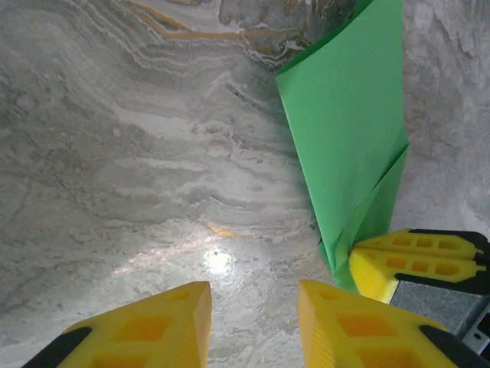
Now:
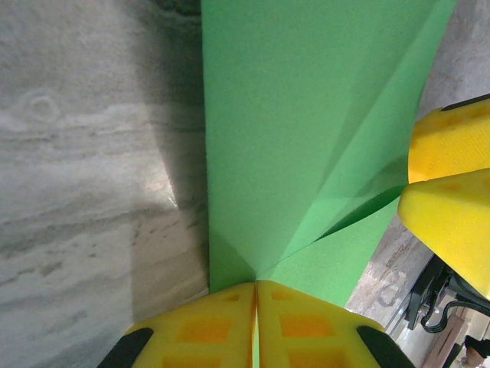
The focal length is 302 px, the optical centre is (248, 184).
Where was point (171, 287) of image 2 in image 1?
[288, 197]
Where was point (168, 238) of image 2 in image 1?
[292, 170]
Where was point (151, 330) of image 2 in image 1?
on the gripper
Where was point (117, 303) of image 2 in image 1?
[271, 191]
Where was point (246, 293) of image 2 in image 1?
moved
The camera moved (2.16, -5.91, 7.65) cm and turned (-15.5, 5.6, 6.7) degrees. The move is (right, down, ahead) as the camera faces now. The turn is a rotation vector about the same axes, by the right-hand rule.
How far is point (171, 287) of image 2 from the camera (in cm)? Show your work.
Same point in image 1: (288, 197)
Lens distortion: small
Corrected for the turn = (288, 197) rotated by (15.5, -5.6, -6.7) degrees = (255, 111)
Disparity in y = 111 − 287 = -176 px
Pixels from centre = 111 − 184 = -73 px
Depth = (focal length × move down − pixels from centre × move ahead) / disparity = (302 × (-5.91) − (-73) × 7.65) / (-176) = (-1784.82 − (-558.45)) / (-176) = -1226.37 / (-176) = 7.0 cm
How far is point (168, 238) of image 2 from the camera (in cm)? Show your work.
Same point in image 1: (292, 170)
Lens distortion: small
Corrected for the turn = (292, 170) rotated by (15.5, -5.6, -6.7) degrees = (257, 82)
Disparity in y = 82 − 238 = -156 px
Pixels from centre = 82 − 184 = -102 px
Depth = (focal length × move down − pixels from centre × move ahead) / disparity = (302 × (-5.91) − (-102) × 7.65) / (-156) = (-1784.82 − (-780.3)) / (-156) = -1004.52 / (-156) = 6.4 cm
